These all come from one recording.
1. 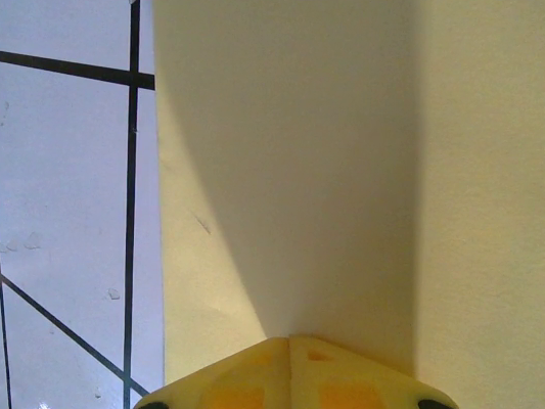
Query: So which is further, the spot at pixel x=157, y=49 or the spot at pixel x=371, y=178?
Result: spot at pixel x=157, y=49
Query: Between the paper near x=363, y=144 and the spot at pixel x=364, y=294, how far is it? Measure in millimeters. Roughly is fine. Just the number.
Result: 30
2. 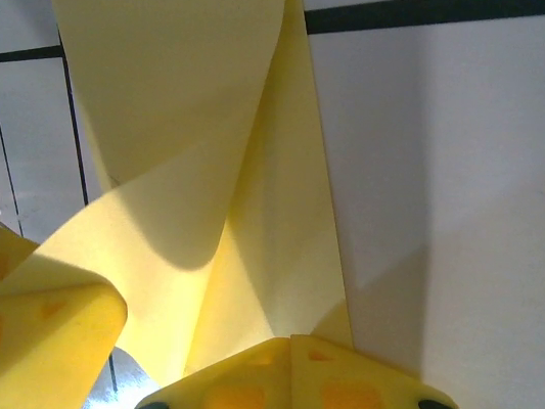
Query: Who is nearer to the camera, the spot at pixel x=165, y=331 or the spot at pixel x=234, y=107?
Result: spot at pixel x=234, y=107
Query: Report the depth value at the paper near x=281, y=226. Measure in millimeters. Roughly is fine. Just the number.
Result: 88
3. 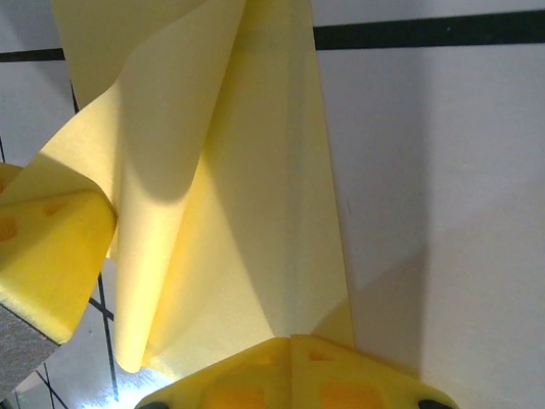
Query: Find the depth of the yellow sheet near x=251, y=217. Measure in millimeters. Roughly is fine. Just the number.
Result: 94
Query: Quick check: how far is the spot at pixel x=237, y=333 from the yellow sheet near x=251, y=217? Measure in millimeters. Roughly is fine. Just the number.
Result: 35
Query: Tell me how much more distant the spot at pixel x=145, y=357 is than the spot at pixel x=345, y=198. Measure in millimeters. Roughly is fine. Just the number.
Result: 74
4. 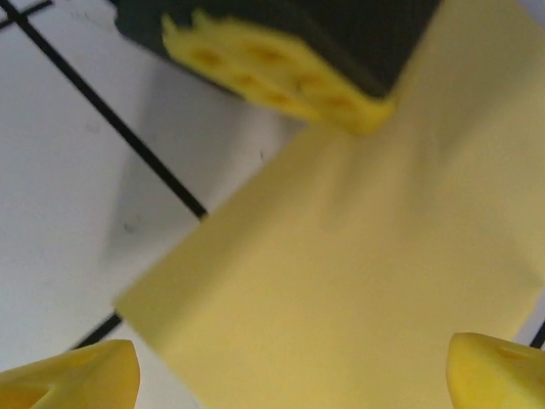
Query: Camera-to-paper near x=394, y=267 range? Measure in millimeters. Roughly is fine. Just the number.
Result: 132
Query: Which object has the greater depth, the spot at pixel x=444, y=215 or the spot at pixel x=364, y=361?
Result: spot at pixel x=444, y=215
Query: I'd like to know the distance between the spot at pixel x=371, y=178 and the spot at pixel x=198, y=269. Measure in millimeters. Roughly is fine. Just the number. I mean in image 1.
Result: 55
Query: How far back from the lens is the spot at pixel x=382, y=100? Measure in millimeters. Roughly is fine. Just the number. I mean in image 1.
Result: 72
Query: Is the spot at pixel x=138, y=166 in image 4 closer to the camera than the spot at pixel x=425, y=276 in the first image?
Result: No.
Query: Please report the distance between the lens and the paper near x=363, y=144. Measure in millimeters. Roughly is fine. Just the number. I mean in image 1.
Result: 75
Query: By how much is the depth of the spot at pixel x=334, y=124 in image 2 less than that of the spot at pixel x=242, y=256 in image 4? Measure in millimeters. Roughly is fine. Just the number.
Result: 51
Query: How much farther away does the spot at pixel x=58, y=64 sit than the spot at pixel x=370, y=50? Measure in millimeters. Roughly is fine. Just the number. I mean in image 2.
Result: 84
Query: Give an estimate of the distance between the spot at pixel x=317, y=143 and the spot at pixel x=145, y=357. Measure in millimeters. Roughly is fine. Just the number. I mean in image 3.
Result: 114
